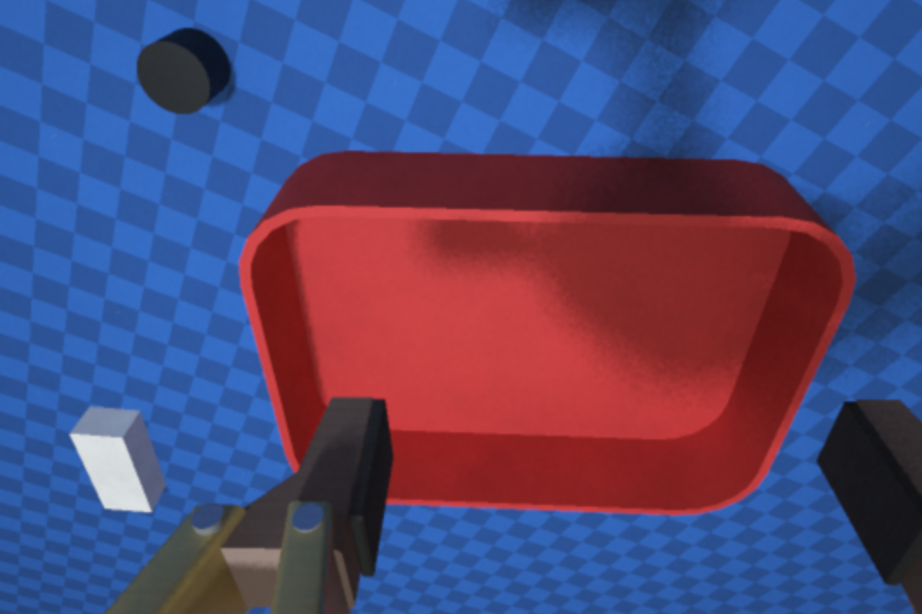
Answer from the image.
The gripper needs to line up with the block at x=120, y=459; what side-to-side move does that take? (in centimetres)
23.7 centimeters left

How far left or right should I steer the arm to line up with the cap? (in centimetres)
13.4 centimeters left

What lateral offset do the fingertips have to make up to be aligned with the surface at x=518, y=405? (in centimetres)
0.3 centimeters left

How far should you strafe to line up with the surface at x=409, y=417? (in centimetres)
6.6 centimeters left

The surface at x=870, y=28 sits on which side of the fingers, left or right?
Right

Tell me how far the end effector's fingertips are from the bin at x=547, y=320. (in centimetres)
About 18.8 centimeters

